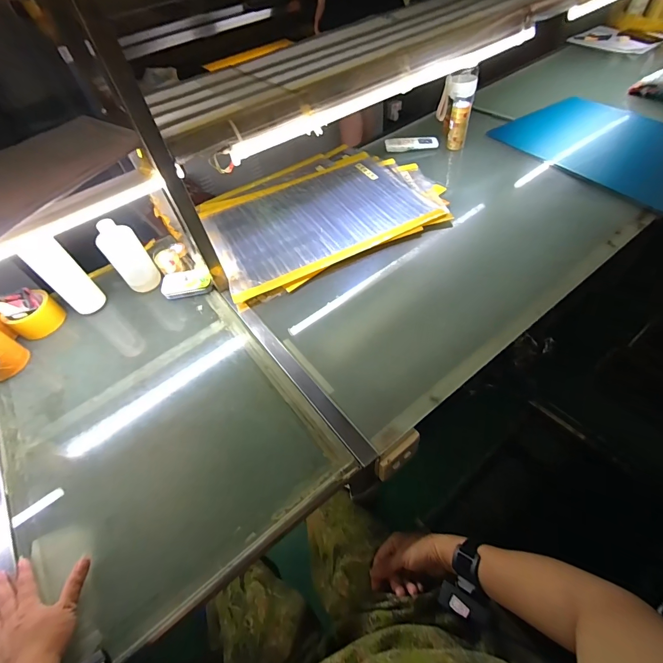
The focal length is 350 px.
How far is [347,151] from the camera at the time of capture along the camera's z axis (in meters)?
1.138

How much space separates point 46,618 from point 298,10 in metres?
2.155

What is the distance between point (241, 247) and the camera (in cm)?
87.2

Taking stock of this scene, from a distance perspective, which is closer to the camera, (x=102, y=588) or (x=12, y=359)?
(x=102, y=588)

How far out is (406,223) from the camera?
86.1cm

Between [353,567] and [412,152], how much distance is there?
110.9 centimetres

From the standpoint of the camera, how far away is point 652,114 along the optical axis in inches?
44.35

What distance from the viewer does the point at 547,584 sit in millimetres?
395

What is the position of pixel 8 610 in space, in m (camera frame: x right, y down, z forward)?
(-0.399, 0.345, 0.435)

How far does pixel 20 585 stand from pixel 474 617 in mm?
596

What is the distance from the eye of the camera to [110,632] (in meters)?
0.446

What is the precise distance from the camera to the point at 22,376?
0.714 m

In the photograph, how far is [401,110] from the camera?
219.3 centimetres

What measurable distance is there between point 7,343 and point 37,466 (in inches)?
10.07

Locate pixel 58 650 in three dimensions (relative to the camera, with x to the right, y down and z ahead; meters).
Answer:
(-0.313, 0.366, 0.403)

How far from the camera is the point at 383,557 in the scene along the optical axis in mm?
552

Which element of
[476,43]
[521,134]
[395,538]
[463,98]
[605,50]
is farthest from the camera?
[605,50]

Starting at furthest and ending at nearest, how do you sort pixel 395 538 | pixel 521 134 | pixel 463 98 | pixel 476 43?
1. pixel 521 134
2. pixel 463 98
3. pixel 476 43
4. pixel 395 538

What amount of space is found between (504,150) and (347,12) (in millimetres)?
1036

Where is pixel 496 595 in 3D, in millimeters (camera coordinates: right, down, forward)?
(205, 328, 437)

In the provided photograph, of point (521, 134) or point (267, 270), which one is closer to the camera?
point (267, 270)

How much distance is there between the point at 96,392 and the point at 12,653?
0.368m

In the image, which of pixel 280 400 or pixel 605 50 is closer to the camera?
pixel 280 400
